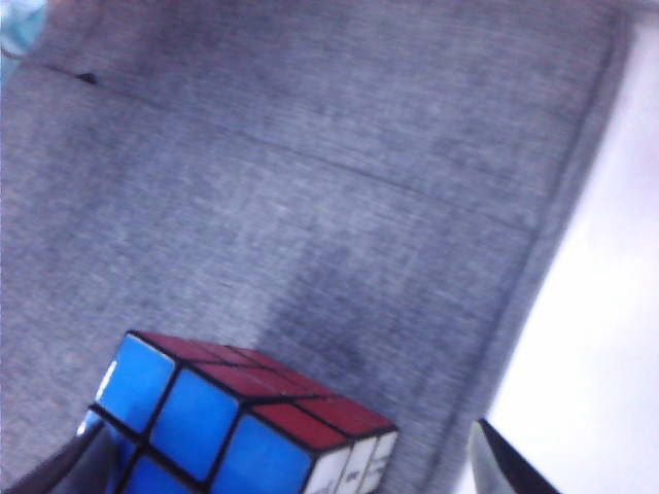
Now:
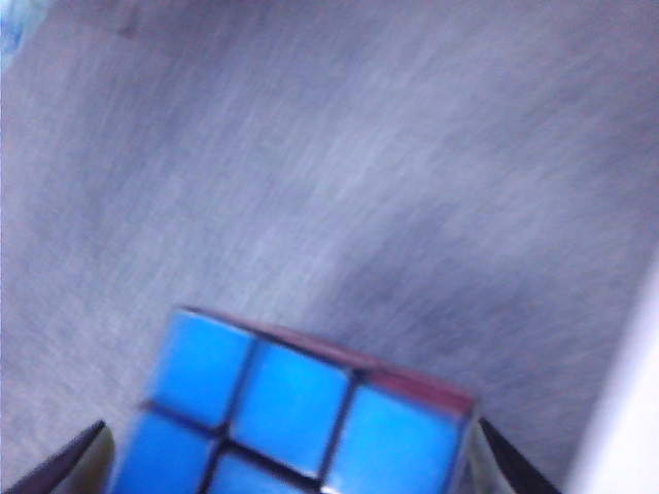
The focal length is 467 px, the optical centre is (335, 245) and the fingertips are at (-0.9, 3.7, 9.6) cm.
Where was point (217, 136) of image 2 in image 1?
[165, 172]
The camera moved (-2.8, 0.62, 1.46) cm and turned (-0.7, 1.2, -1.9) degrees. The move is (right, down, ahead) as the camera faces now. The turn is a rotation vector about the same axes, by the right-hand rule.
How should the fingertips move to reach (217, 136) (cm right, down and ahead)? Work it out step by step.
In image 1: (165, 172)
Lens distortion: small
Corrected for the turn = (165, 172) rotated by (0.7, -1.2, 1.9) degrees = (156, 160)
Parallax in x = 156 - 217 = -61 px
Pixels from centre = 156 - 335 = -179 px
Depth = (focal length * move right - pixels from centre * move ahead) / parallax = (467 * (-2.8) - (-179) * 1.46) / (-61) = (-1307.6 - (-261.34)) / (-61) = -1046.26 / (-61) = 17.2 cm
Right of the camera = (x - centre x) * depth / focal length = (217 - 335) * 17.2 / 467 = -4.3 cm
Down from the camera = (y - centre y) * depth / focal length = (136 - 245) * 17.2 / 467 = -4.0 cm
From the fingertips = (right, down, depth) - fingertips = (-4.3, -4.0, 17.2) - (-0.9, 3.7, 9.6) = (-3.4, -7.7, 7.6) cm
Between the fingers? no
